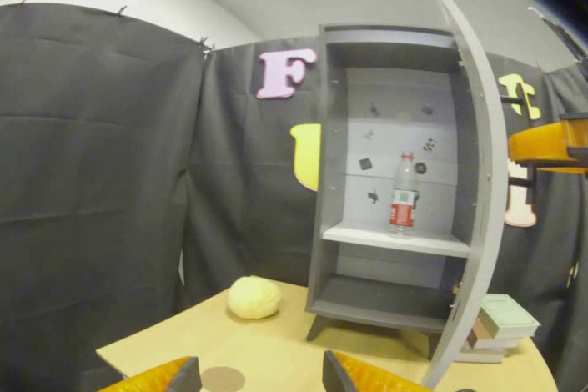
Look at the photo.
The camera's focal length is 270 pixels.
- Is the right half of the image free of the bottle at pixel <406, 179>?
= no
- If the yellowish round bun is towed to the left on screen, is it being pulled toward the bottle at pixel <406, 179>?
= no
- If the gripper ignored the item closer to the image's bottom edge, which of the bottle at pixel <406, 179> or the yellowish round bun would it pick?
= the bottle
